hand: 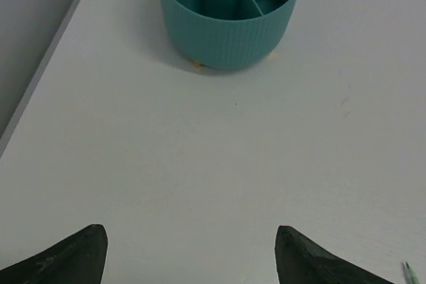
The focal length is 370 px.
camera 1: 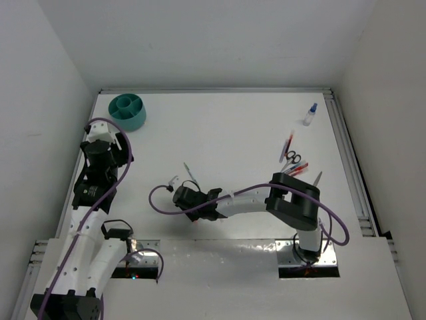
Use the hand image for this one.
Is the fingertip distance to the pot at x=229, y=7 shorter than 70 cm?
Yes
